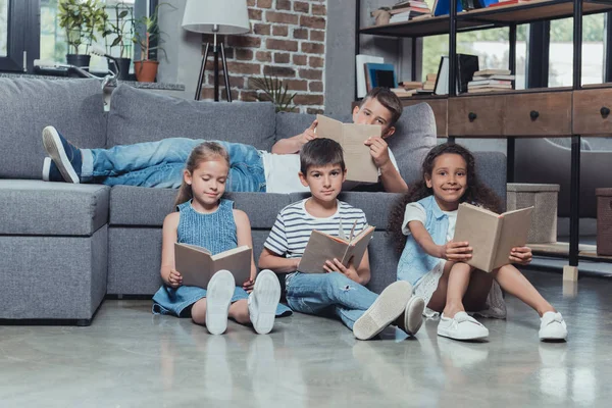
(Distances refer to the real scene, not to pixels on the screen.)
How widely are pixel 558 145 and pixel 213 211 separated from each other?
346 centimetres

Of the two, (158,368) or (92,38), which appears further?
(92,38)

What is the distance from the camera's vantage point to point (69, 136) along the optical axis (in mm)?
3670

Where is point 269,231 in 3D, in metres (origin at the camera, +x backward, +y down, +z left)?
(-3.28, 0.10, 0.14)

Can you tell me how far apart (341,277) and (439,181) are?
53cm

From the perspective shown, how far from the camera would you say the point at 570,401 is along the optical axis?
6.20 feet

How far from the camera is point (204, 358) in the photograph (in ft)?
7.31

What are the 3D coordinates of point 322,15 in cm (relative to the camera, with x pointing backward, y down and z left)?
(-560, -124, -11)

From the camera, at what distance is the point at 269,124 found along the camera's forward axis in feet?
12.9

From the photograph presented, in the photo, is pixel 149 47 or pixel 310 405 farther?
pixel 149 47

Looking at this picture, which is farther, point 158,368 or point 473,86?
point 473,86

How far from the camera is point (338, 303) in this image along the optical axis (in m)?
2.76

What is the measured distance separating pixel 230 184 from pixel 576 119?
5.49 feet

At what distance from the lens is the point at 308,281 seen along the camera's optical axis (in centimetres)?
284

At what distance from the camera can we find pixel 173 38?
203 inches

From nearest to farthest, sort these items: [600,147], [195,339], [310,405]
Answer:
[310,405], [195,339], [600,147]

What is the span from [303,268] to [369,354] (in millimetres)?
563

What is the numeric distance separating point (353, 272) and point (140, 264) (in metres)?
0.84

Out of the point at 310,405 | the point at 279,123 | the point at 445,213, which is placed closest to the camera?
the point at 310,405

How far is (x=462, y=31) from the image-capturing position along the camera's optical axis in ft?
17.3

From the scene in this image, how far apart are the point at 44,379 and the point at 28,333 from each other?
60 cm

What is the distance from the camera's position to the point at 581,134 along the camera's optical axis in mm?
3902

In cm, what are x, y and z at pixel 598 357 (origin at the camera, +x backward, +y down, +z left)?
(-237, 43, -81)
